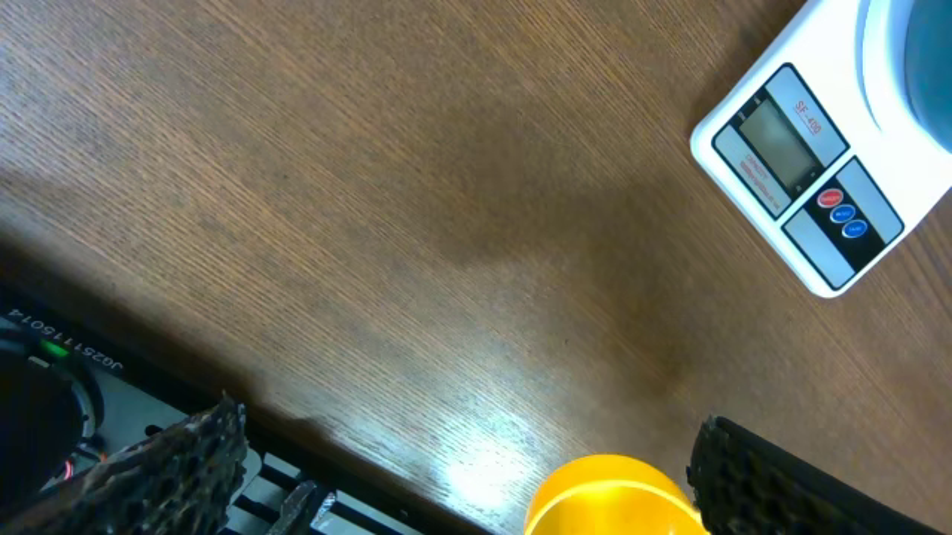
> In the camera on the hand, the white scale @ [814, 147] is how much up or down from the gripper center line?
up by 1.5 cm
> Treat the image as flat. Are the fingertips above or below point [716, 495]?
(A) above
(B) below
A
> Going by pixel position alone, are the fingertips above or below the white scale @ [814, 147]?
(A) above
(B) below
B
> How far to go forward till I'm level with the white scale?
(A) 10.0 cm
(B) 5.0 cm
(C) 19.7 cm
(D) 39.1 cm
C
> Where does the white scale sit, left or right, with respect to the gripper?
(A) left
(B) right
B
